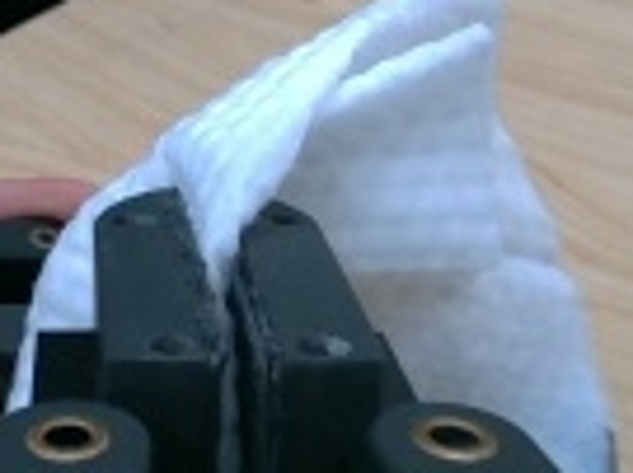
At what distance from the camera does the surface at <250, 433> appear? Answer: Looks like 83 mm.
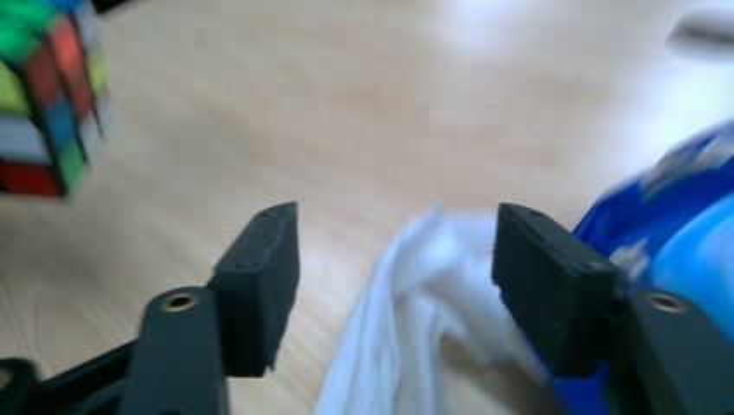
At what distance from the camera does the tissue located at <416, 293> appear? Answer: Looks like 167 mm.
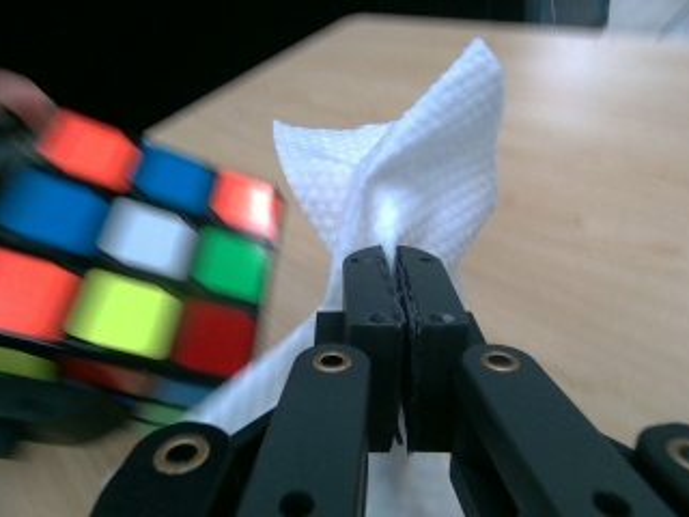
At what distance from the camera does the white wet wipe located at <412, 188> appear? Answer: Looks like 117 mm.
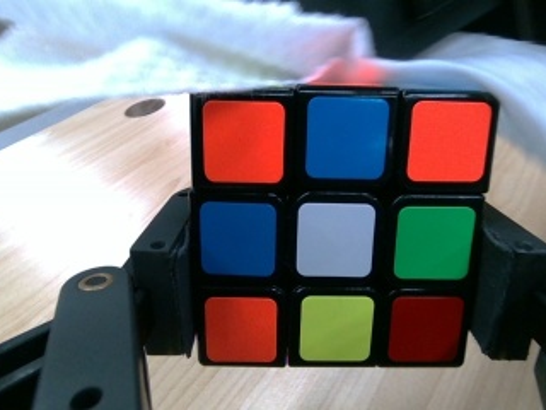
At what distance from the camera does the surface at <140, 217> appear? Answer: Looks like 281 mm.
